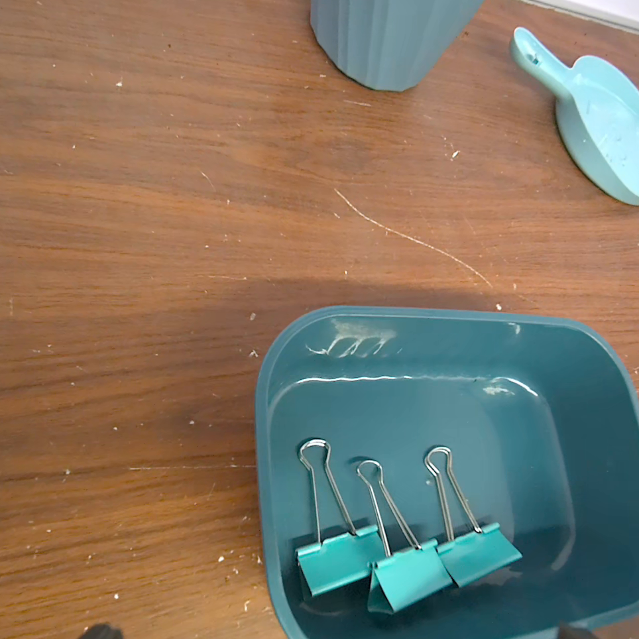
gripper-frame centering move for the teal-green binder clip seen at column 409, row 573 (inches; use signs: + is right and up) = (1.7, -4.6)
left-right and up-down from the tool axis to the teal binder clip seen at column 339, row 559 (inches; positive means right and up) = (0.1, -4.3)
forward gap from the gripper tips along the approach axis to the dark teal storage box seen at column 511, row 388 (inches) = 9.3
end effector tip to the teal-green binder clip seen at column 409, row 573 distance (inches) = 6.6
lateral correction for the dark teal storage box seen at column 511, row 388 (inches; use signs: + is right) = 5.3
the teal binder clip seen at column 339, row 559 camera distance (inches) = 9.8
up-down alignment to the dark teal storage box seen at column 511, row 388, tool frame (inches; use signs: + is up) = -2.9
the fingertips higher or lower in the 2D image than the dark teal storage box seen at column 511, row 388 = lower
